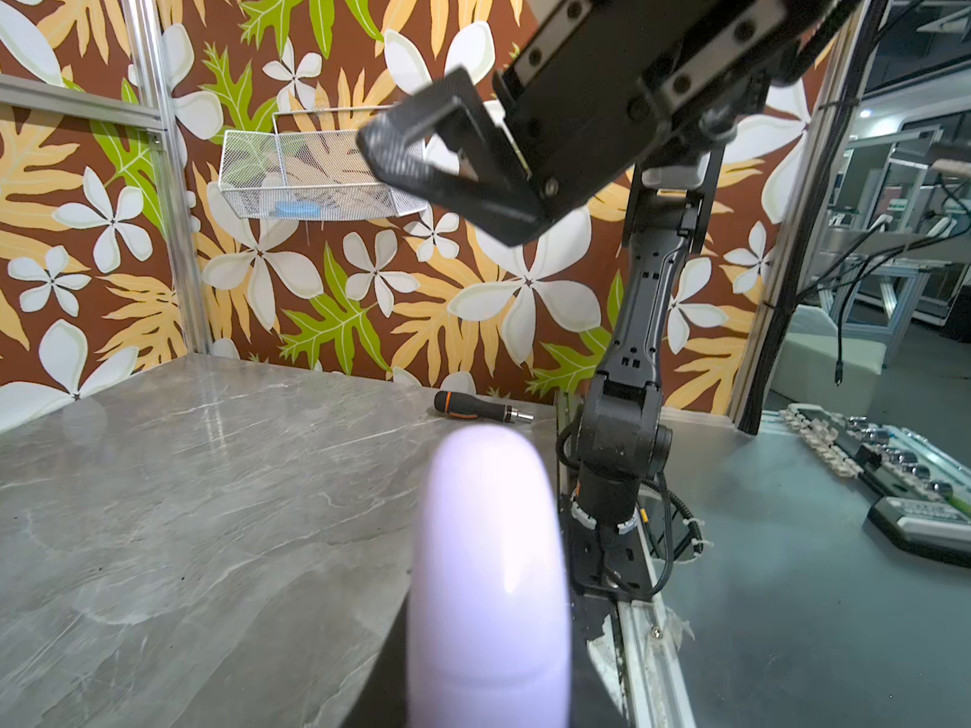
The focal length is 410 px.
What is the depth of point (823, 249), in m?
0.56
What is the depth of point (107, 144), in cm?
63.9
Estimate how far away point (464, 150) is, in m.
0.16
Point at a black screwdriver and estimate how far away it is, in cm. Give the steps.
Pixel: (459, 405)
Edges: (433, 402), (523, 412)
Span in pixels = √((523 - 433)² + (412 - 402)²) = 91 px
Real span ≈ 13.8 cm
Depth = focal length × real span / span in pixels = 410 × 13.8 / 91 = 62.2 cm
